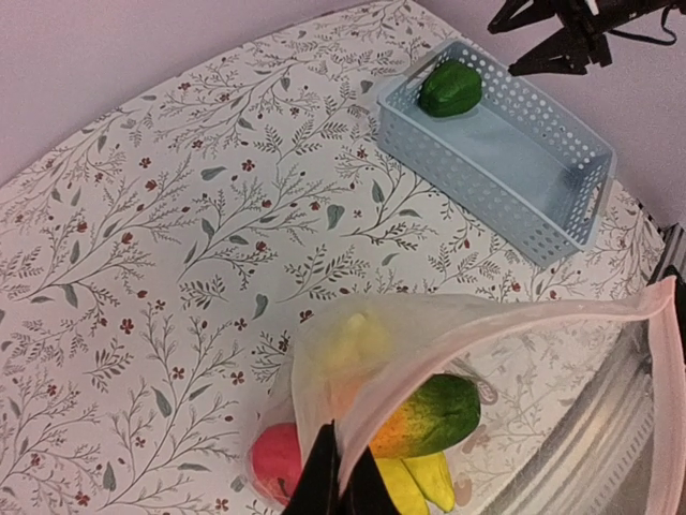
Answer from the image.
1. Could you estimate how far pixel (621, 63) is from the camera?
41.5 centimeters
2. Need depth of pixel (493, 467) from the camera.
31.9 centimeters
3. I'm checking: pixel (198, 59) further than 100 centimeters from the camera? Answer yes or no.
No
4. How far does pixel (429, 210) lie from the point of view of this shot?
42.7 centimeters
5. Which is more close to camera, pixel (495, 406) or pixel (184, 21)?
Pixel (495, 406)
6. What's the camera's distance to pixel (630, 281)?
41.9 centimeters
7. Estimate the true distance between pixel (621, 63) and pixel (630, 281).
34.9 centimeters
